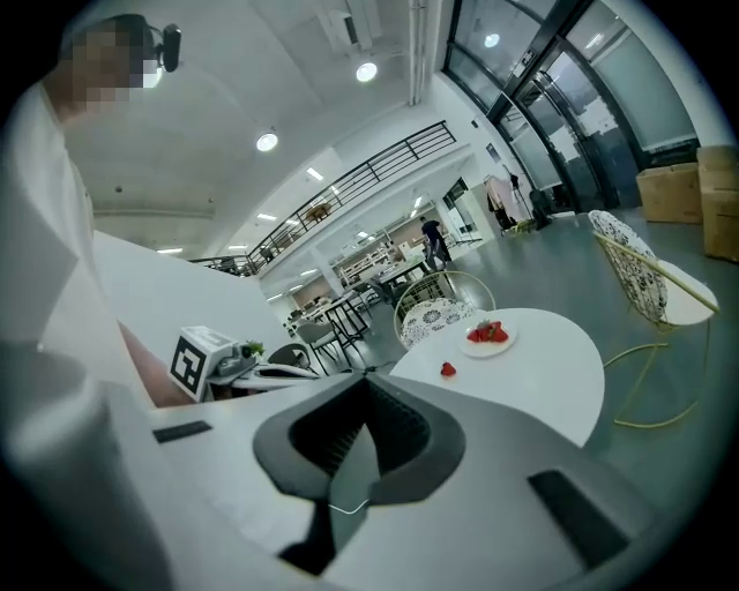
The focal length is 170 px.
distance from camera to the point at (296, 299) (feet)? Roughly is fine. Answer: 19 feet
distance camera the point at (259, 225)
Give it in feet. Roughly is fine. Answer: 17 feet
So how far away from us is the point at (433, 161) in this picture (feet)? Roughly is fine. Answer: 13 feet
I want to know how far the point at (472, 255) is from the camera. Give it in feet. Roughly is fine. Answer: 13 feet
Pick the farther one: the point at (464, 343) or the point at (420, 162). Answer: the point at (420, 162)
